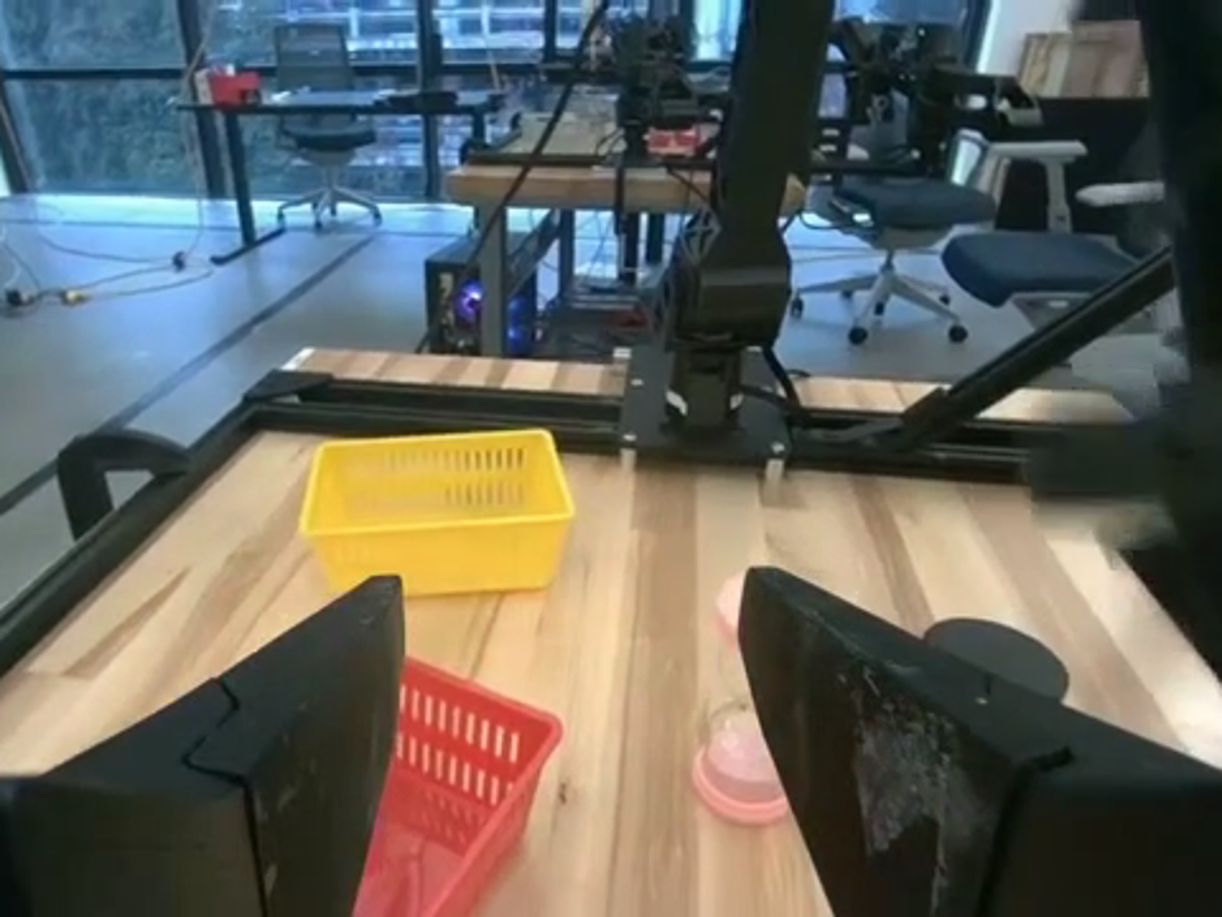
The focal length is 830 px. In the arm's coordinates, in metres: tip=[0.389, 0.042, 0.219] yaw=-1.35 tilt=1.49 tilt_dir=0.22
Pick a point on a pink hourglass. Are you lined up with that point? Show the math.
Pink hourglass: pixel (737, 785)
Spot straight below the gripper: below the picture
Gap right in the picture ≈ 0.081 m
Gap up in the picture ≈ 0.163 m
Picture right, in the arm's axes = (cos(yaw), sin(yaw)) = (cos(-1.35), sin(-1.35)) = (0.219, -0.976)
Picture up, in the arm's axes = (-sin(yaw), cos(yaw)) = (0.976, 0.219)
Move = gap right * picture right + gap up * picture up = 0.081 * (0.219, -0.976) + 0.163 * (0.976, 0.219) = (0.177, -0.043) m
New position = tip + move = (0.389, 0.042) + (0.177, -0.043) = (0.566, -0.001) m
Distance to move = sqrt(0.177^2 + (-0.043)^2) = 0.182 m
Lined up (within 0.02 m)? 0.182 >= 0.02, so no
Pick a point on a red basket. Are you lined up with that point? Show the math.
Red basket: pixel (477, 742)
Spot straight below the gripper: below the picture
Gap right in the picture ≈ -0.026 m
Gap up in the picture ≈ 0.170 m
Picture right, in the arm's axes = (cos(yaw), sin(yaw)) = (cos(-1.35), sin(-1.35)) = (0.219, -0.976)
Picture up, in the arm's axes = (-sin(yaw), cos(yaw)) = (0.976, 0.219)
Move = gap right * picture right + gap up * picture up = -0.026 * (0.219, -0.976) + 0.170 * (0.976, 0.219) = (0.160, 0.063) m
New position = tip + move = (0.389, 0.042) + (0.160, 0.063) = (0.549, 0.105) m
Distance to move = sqrt(0.160^2 + 0.063^2) = 0.172 m
Lined up (within 0.02 m)? 0.172 >= 0.02, so no
